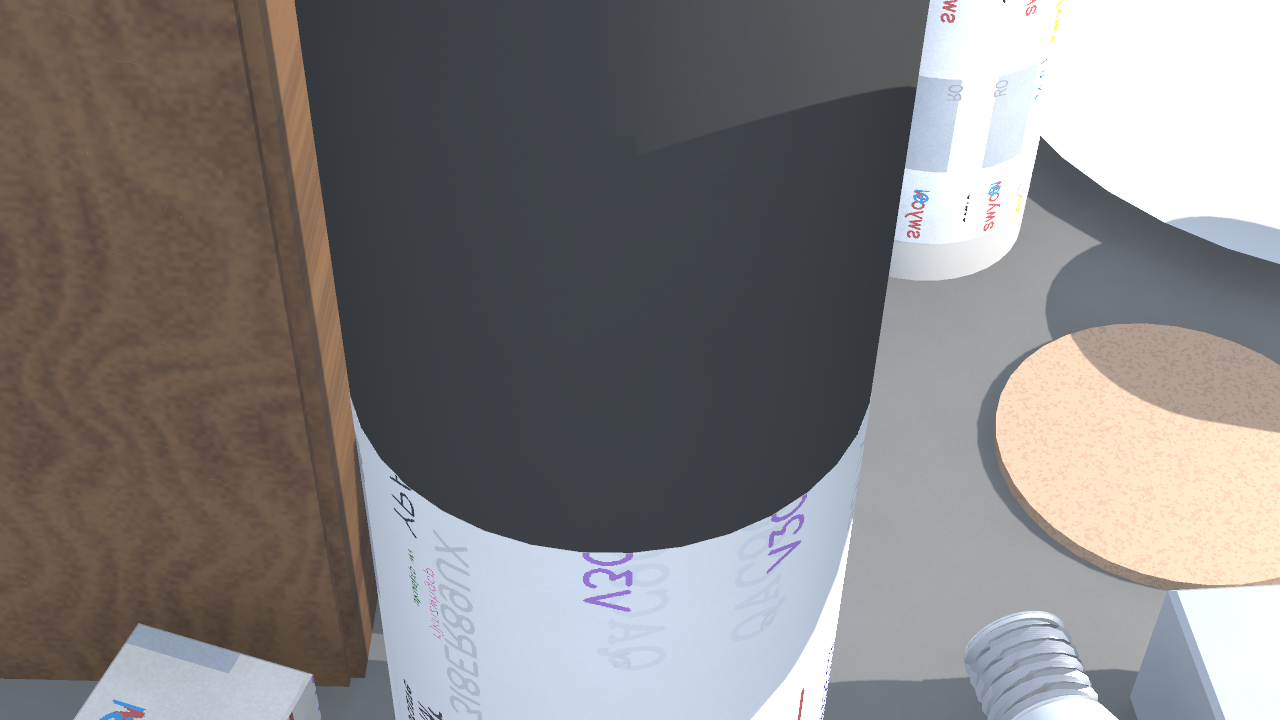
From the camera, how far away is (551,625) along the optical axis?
27.8 cm

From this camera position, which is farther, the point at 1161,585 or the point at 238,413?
the point at 1161,585

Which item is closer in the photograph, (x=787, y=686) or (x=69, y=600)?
(x=787, y=686)

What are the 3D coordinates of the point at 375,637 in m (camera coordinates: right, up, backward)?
(-0.067, -0.070, -0.444)

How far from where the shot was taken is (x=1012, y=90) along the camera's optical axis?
50.1 cm

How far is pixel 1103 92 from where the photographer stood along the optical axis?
60.4 cm

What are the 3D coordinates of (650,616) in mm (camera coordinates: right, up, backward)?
(2, -40, -276)

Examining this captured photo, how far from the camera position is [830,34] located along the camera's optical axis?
8.52 inches

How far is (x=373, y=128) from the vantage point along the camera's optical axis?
0.23 m

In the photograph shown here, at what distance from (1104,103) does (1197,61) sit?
0.05m

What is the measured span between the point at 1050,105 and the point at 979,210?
0.08 m

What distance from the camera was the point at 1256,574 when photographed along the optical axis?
1.501 ft

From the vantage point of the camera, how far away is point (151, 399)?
1.194 feet

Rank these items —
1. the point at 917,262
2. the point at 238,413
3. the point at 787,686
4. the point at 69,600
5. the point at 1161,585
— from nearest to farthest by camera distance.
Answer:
1. the point at 787,686
2. the point at 238,413
3. the point at 69,600
4. the point at 1161,585
5. the point at 917,262

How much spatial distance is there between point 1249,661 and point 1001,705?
0.06 metres

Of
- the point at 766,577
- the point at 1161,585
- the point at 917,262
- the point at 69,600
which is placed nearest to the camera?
the point at 766,577

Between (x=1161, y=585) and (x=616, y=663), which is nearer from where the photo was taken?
(x=616, y=663)

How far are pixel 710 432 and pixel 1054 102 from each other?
37.9 centimetres

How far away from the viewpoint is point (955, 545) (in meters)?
0.47

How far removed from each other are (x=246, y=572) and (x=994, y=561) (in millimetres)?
194

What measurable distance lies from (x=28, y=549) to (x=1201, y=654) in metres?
0.26

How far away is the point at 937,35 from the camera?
484 mm

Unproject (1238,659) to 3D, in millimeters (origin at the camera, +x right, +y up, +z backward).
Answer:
(132, -66, -388)
